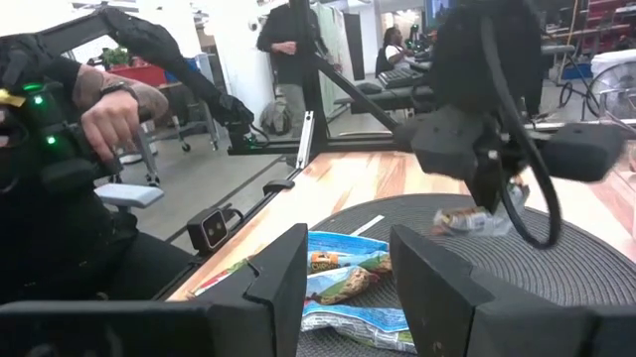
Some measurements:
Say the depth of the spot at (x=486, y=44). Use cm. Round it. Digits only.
19
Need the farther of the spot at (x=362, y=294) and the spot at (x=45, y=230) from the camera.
spot at (x=45, y=230)
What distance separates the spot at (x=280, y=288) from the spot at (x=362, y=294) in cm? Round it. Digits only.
28
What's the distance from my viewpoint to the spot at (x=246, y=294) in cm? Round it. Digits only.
6
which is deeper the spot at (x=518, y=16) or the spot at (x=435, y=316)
spot at (x=518, y=16)
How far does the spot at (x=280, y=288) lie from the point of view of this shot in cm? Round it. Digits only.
7
